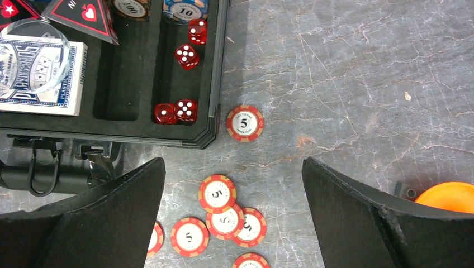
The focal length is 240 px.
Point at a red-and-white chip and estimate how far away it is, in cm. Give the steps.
Pixel: (190, 233)
Opposite edges: (176, 223), (204, 251)
Span in pixels = sqrt((204 - 176)^2 + (251 - 223)^2) = 40 px
Actual span: about 4.0 cm
Depth = focal length * actual span / span in pixels = 240 * 4.0 / 40 = 24.0 cm
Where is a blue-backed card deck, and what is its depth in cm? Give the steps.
Pixel: (58, 101)
Opposite edges: (38, 113), (44, 43)
Span in pixels = sqrt((44 - 38)^2 + (113 - 43)^2) = 70 px
Actual span: about 6.0 cm
Depth = focal length * actual span / span in pixels = 240 * 6.0 / 70 = 20.6 cm
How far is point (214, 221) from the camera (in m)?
0.25
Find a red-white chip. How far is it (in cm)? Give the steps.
Pixel: (251, 237)
Opposite edges: (246, 247), (257, 210)
Span in pixels = sqrt((257 - 246)^2 + (247 - 210)^2) = 39 px
Actual span: about 3.8 cm
Depth = focal length * actual span / span in pixels = 240 * 3.8 / 39 = 23.4 cm
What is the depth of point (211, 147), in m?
0.26
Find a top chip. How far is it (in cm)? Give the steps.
Pixel: (218, 192)
Opposite edges: (198, 194), (236, 194)
Span in pixels = 236 - 198 = 38 px
Actual span: about 3.9 cm
Depth = focal length * actual span / span in pixels = 240 * 3.9 / 38 = 24.6 cm
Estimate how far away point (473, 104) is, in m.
0.26
